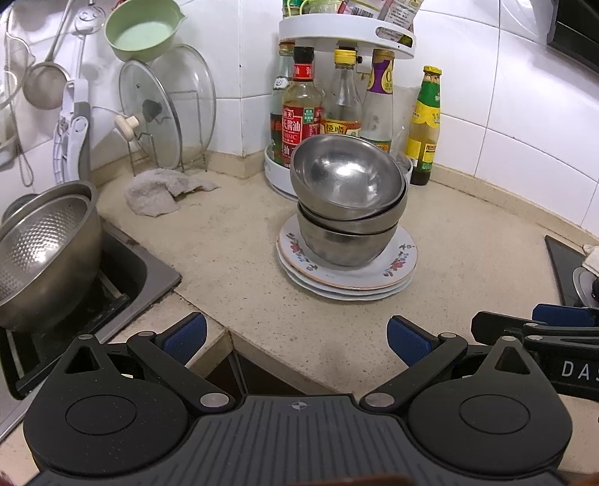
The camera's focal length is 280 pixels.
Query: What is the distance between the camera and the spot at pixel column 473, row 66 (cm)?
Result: 41.9 cm
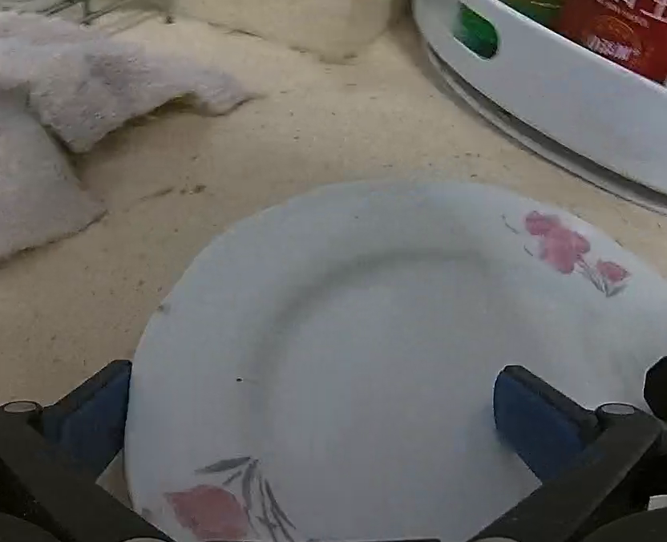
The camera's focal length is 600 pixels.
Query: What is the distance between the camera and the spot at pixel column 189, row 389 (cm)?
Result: 14.0 cm
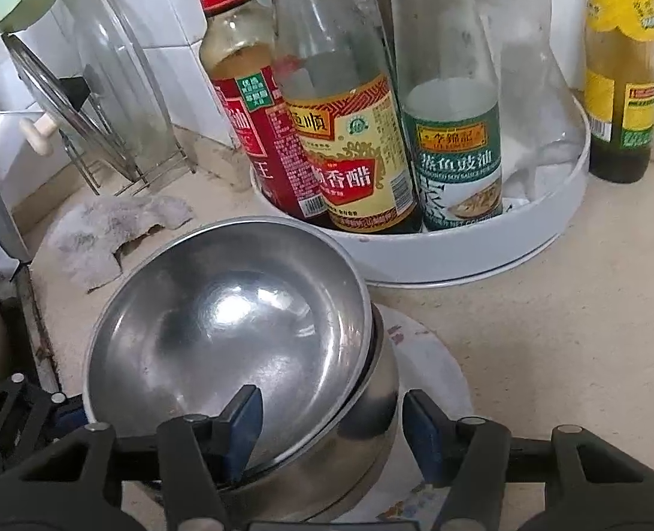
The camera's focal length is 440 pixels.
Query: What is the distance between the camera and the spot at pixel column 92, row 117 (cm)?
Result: 46.5 cm
